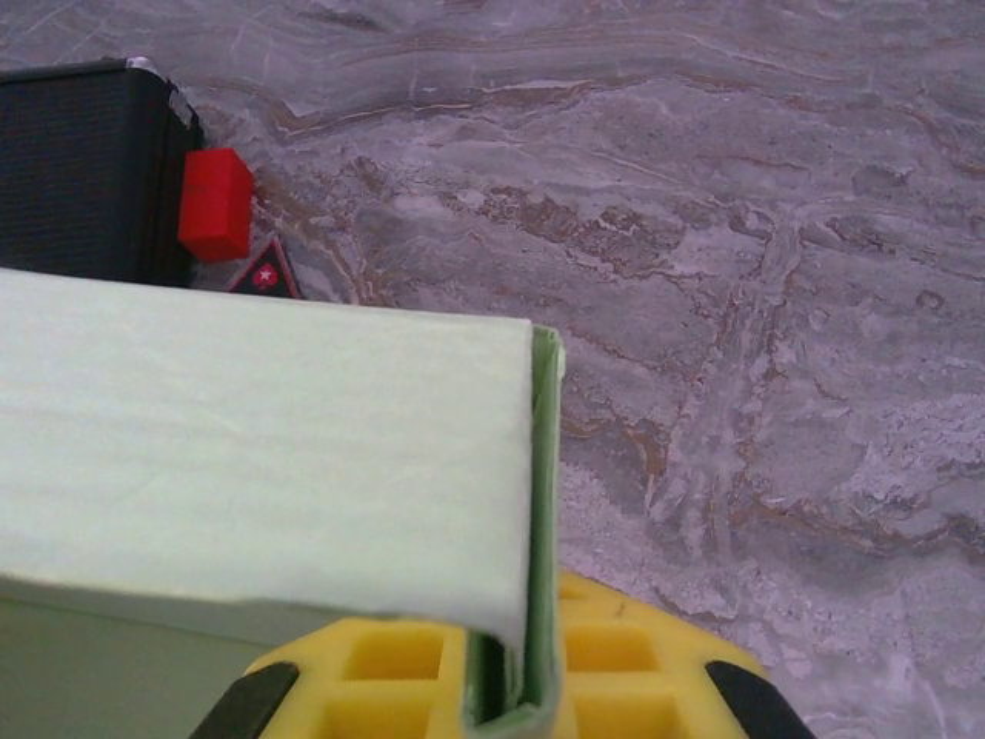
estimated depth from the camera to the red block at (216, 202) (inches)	13.8
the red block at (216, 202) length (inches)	2.7
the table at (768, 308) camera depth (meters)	0.336
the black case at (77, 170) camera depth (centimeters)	31.9
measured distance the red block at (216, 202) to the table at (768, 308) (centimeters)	32.4
